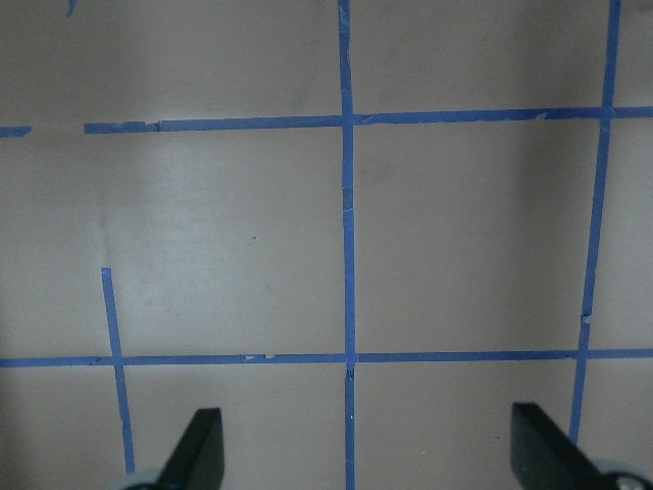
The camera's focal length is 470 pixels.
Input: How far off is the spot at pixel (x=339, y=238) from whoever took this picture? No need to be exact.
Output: The spot at pixel (x=339, y=238) sits about 47cm away.
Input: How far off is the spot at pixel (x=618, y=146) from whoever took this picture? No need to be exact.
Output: The spot at pixel (x=618, y=146) sits about 44cm away.
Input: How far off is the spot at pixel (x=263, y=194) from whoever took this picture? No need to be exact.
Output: The spot at pixel (x=263, y=194) sits about 46cm away.
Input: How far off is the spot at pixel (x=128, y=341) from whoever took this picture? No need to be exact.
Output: The spot at pixel (x=128, y=341) sits about 50cm away.
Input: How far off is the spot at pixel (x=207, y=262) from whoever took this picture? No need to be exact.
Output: The spot at pixel (x=207, y=262) sits about 48cm away.
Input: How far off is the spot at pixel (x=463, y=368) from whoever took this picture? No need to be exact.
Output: The spot at pixel (x=463, y=368) sits about 49cm away.
